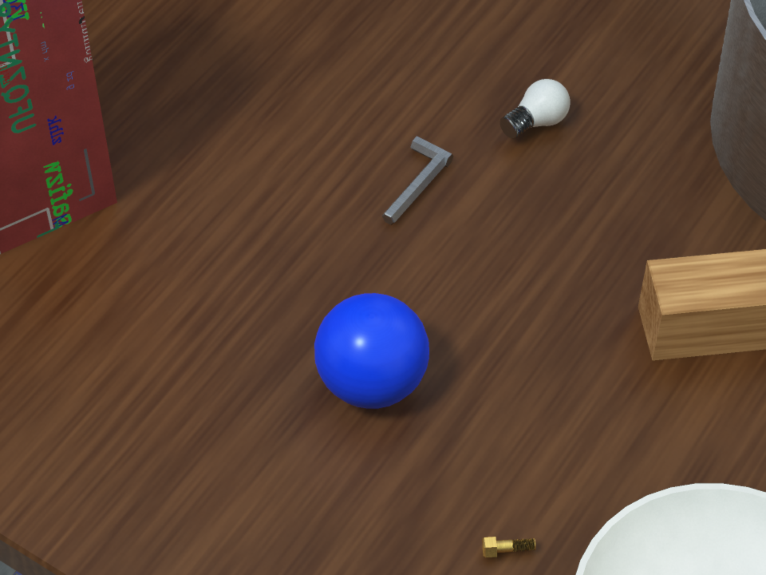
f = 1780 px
If you measured from the camera, would the bolt seen at (505, 545) or the bulb seen at (537, 108) be closer? -> bolt
For this image, determine the depth of the ball seen at (371, 350). Give it in cm. Just the number. -> 84.9
What's the camera depth reading for pixel (756, 537) in cm? Just the number. -> 83.2
how far is the bolt seen at (505, 545) from the hex key seen at (421, 180) in real life
Give it in cm. Just the number. -> 23.0
Say the depth of pixel (94, 15). Give it in cm. Just the number. -> 106.2
Say the depth of the hex key seen at (421, 180). Give it in cm. Just the number. -> 97.4
